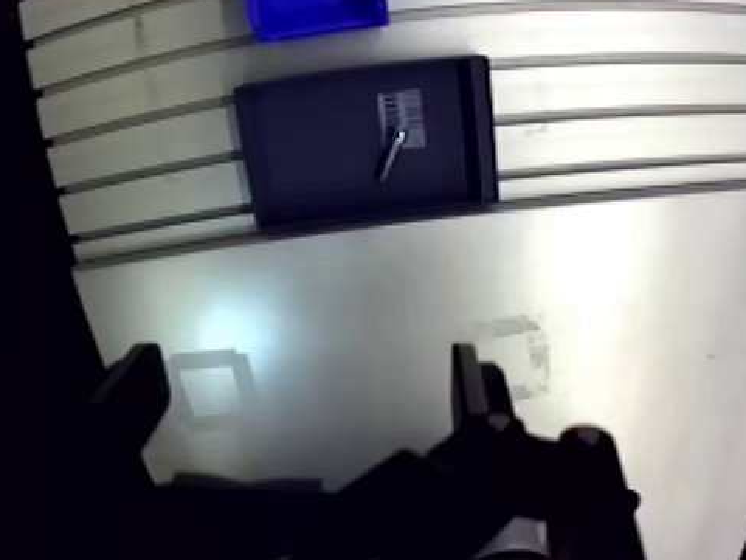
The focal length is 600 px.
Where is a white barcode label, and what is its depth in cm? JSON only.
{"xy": [400, 107], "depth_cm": 48.7}
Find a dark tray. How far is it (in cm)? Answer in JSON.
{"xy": [317, 118], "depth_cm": 48.7}
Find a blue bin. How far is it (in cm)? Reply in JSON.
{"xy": [295, 8], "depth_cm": 45.0}
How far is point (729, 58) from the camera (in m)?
0.48
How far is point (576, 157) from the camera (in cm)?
51.6
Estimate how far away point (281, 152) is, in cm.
49.8
